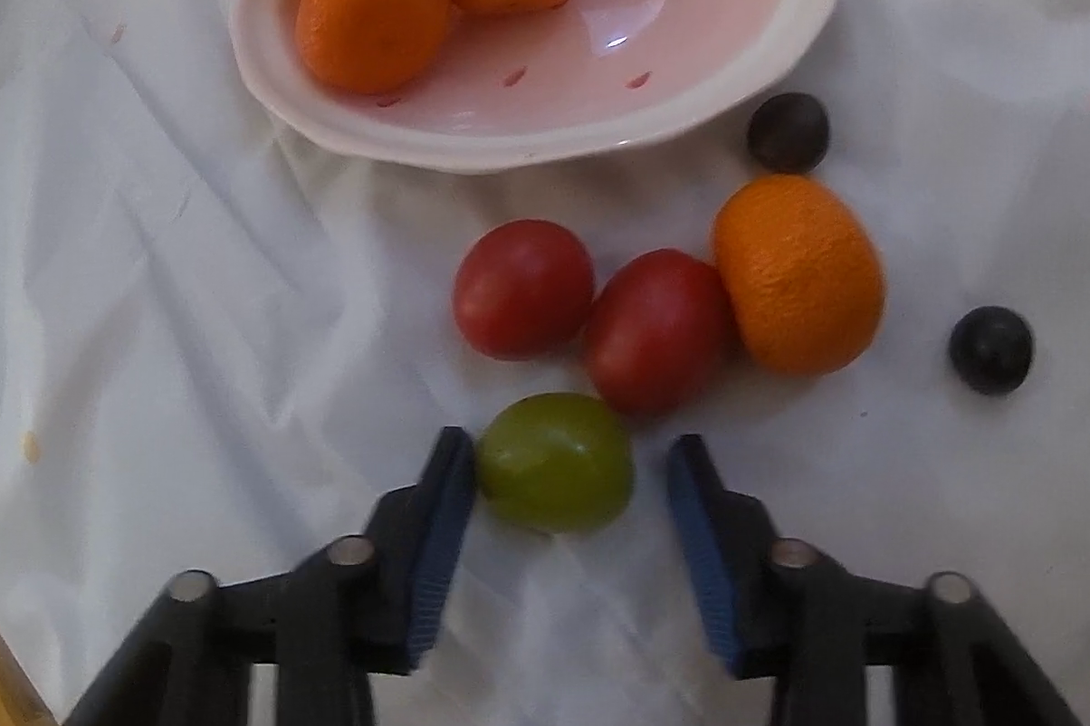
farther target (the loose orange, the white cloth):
The white cloth.
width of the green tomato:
3.2 centimeters.
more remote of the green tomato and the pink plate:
The pink plate.
